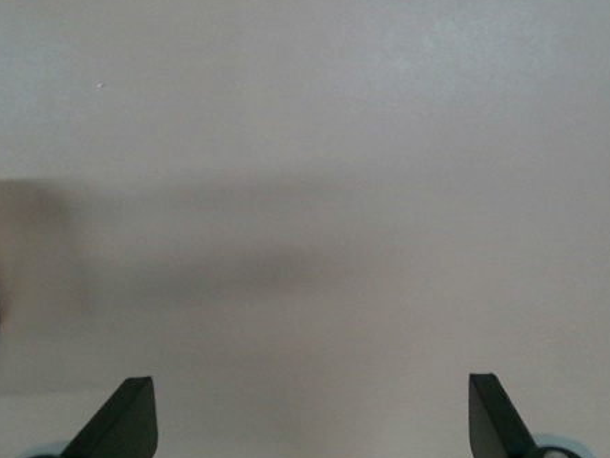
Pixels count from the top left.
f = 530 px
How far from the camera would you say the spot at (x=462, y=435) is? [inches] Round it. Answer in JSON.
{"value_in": 25}
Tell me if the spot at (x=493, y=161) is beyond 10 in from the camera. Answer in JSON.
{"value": true}
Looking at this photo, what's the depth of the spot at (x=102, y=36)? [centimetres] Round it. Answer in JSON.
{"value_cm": 57}
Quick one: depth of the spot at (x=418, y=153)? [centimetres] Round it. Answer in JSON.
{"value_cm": 56}
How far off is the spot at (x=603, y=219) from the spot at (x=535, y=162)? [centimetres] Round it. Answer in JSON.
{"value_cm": 10}
